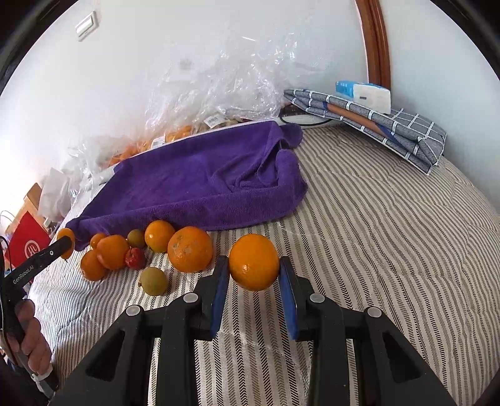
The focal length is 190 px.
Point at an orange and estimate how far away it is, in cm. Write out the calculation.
Position in the image: (254, 259)
Edges: (254, 234), (254, 291)
Span in the image = 291 - 234 = 57 px
Physical span ~ 3.4 cm
Depth = focal length * physical span / span in the image = 190 * 3.4 / 57 = 11.3 cm
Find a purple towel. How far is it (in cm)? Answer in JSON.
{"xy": [238, 176], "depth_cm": 24.2}
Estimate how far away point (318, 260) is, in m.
0.148
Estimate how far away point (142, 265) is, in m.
0.173
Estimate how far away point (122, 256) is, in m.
0.168
